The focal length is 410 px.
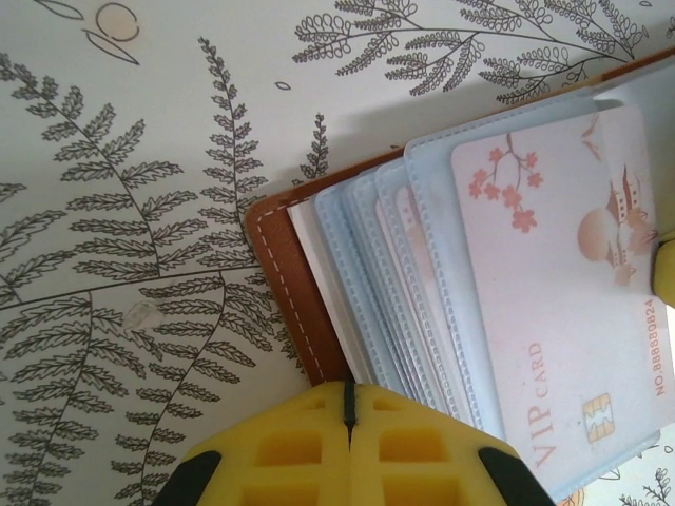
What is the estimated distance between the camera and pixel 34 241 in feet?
0.252

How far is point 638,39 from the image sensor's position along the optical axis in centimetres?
12.3

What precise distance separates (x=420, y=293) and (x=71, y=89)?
0.079 meters

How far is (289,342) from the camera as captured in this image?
0.093m

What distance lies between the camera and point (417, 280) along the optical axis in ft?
0.280

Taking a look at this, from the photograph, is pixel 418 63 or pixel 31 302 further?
pixel 418 63

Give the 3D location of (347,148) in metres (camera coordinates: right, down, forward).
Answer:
(0.002, -0.025, 0.096)

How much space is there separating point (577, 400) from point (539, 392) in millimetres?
12

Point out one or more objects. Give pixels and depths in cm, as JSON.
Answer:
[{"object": "card holder", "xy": [283, 274], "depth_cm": 8.9}, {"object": "floral tabletop", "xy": [127, 211], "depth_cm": 8.2}, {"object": "plastic sleeves", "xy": [369, 274], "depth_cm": 8.6}]

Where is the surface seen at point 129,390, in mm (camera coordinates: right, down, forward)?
(-43, 28, 83)

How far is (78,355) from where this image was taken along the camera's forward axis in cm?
8.0

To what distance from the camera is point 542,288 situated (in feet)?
0.308

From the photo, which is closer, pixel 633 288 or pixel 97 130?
pixel 97 130

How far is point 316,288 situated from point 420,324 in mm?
23

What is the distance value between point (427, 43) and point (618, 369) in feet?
0.313

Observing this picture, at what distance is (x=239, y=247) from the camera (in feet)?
0.292

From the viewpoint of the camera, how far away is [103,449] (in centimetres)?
8.2
